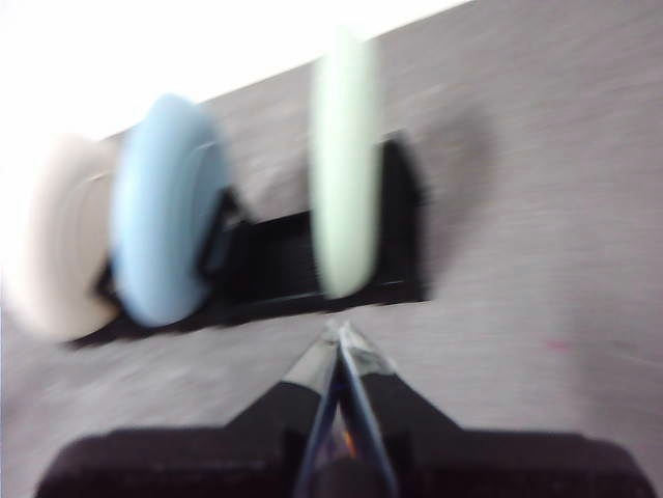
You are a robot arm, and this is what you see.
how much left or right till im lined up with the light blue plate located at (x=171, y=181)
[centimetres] Left by 11.8cm.
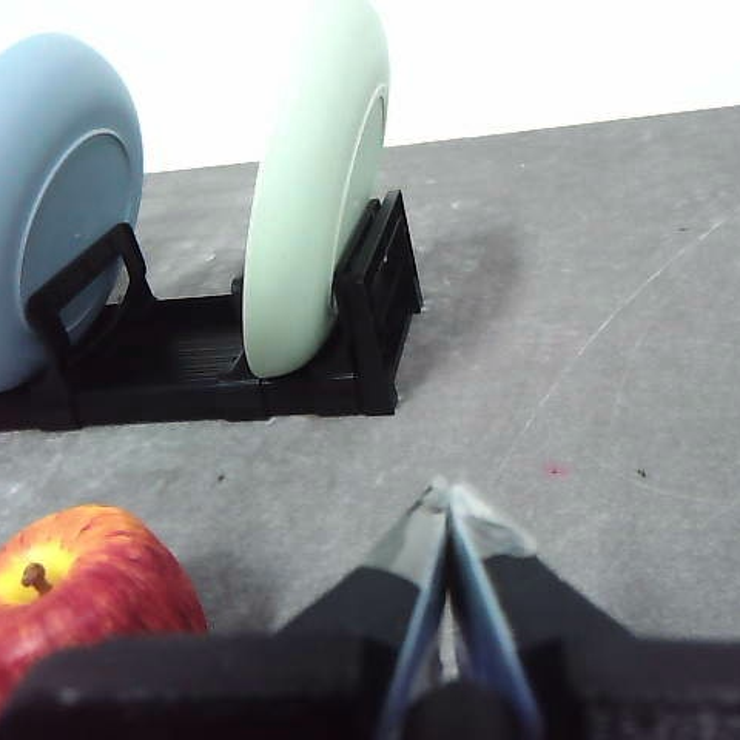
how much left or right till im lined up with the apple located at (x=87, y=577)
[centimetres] Left by 10.7cm.
